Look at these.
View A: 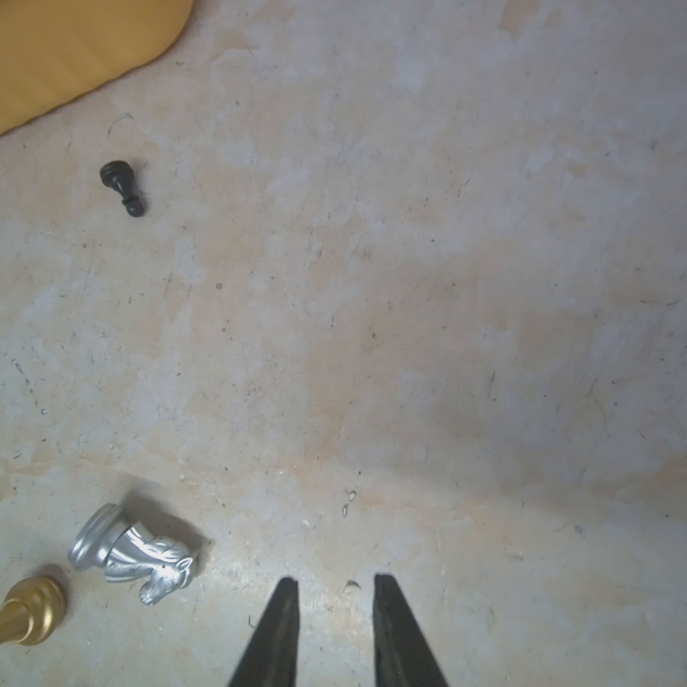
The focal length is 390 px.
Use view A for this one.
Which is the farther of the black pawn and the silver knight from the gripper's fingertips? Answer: the black pawn
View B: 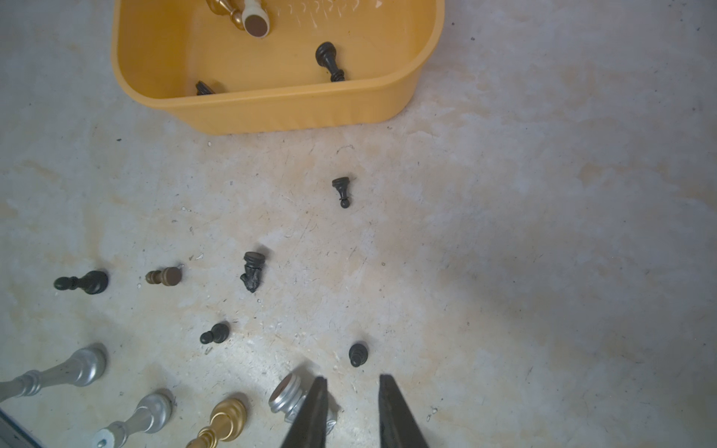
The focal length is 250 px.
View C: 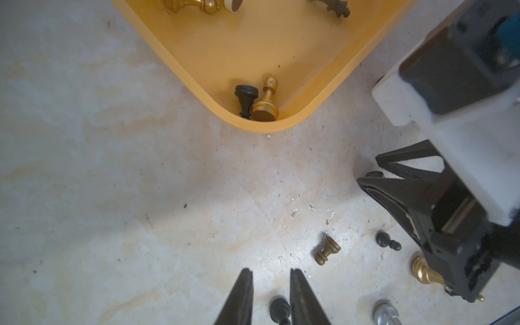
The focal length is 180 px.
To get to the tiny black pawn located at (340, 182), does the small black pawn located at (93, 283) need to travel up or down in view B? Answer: up
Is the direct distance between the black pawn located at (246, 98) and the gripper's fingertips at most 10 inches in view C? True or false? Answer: true
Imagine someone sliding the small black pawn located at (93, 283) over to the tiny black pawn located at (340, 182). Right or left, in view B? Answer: right
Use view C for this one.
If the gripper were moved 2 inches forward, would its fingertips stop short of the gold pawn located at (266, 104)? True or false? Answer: true
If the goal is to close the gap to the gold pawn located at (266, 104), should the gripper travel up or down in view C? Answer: up
